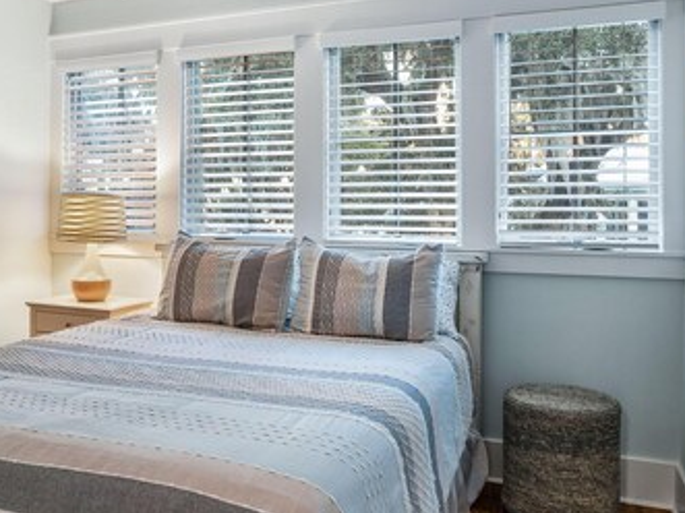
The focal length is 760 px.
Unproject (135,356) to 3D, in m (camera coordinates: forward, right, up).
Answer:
(2.67, -0.75, -0.37)

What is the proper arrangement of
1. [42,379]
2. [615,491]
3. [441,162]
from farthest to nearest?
[441,162]
[615,491]
[42,379]

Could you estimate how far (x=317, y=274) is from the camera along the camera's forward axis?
3.43 metres

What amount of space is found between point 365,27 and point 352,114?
44cm

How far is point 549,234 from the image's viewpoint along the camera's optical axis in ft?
12.2

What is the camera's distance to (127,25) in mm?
4386

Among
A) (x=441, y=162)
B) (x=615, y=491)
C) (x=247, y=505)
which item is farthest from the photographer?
(x=441, y=162)

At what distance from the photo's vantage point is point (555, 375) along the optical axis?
12.1 feet

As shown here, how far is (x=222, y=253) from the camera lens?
361 centimetres

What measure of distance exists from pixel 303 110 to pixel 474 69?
890 millimetres

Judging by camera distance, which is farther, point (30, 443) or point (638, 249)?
point (638, 249)

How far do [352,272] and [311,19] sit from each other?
1.49 metres

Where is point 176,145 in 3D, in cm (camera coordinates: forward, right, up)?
(433, -97, 65)

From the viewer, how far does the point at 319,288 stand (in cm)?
339

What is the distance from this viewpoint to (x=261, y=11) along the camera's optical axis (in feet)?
13.5

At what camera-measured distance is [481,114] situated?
3774mm

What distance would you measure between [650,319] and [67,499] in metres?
2.78

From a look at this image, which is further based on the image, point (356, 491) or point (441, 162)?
point (441, 162)

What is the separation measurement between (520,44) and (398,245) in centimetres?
110

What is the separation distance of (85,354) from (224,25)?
90.4 inches

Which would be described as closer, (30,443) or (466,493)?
(30,443)

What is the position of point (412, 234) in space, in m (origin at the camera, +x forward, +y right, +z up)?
(3.93, 0.34, 0.11)

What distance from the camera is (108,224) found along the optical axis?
4.13 m
